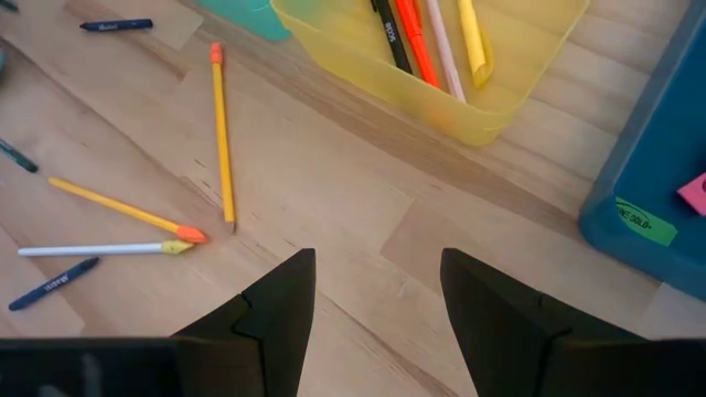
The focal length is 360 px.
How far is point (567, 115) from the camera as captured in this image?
250 millimetres

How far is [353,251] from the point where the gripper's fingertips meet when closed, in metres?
0.15

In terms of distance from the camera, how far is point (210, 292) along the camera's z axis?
0.27m

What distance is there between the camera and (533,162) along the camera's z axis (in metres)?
0.25

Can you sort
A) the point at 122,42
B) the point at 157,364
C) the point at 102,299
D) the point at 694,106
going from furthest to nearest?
1. the point at 122,42
2. the point at 102,299
3. the point at 694,106
4. the point at 157,364

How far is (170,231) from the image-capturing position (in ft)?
0.95

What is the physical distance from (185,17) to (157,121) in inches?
4.47

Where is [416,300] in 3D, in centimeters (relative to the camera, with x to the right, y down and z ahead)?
(4.4, 6.8, 24.1)

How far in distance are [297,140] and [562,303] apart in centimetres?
24.5

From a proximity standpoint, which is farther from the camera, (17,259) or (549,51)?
(17,259)

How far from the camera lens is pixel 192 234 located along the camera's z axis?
28.0 cm

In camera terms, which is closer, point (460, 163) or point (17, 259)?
point (460, 163)

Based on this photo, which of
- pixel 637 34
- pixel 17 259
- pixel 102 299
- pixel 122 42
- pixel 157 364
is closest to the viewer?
pixel 157 364

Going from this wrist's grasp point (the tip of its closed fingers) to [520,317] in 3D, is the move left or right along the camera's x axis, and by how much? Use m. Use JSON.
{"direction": "right", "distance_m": 0.022}

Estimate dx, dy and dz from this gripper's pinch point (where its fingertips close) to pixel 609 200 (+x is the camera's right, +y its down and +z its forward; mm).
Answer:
(115, -18, 63)

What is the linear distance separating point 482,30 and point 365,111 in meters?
0.11

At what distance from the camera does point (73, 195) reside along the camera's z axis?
32.6 centimetres

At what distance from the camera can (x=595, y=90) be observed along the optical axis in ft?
0.82

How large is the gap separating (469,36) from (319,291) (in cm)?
21.9

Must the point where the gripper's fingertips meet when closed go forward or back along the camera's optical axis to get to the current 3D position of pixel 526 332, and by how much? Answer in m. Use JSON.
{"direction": "back", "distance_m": 0.043}

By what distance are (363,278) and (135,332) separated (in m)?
0.18

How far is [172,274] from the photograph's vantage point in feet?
0.93

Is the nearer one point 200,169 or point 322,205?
point 322,205

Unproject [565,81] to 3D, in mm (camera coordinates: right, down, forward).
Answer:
(155, -85, 256)

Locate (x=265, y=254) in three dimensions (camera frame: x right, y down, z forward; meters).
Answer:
(-0.064, 0.041, 0.271)

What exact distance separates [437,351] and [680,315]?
0.466ft

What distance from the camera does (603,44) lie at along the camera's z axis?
257mm
